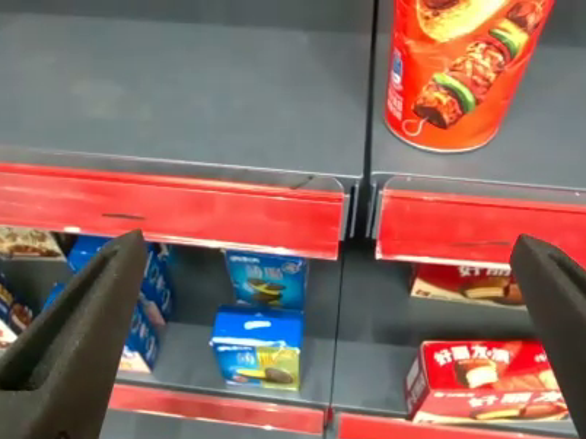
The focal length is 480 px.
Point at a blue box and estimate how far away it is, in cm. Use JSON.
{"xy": [257, 342], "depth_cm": 49.2}
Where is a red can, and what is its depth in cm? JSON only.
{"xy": [464, 41], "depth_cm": 21.4}
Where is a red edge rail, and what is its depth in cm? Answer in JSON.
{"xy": [188, 210], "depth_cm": 26.8}
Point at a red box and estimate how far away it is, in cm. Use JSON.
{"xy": [477, 379], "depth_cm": 48.5}
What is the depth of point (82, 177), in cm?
26.5
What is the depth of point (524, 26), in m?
0.21
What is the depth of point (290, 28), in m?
0.33
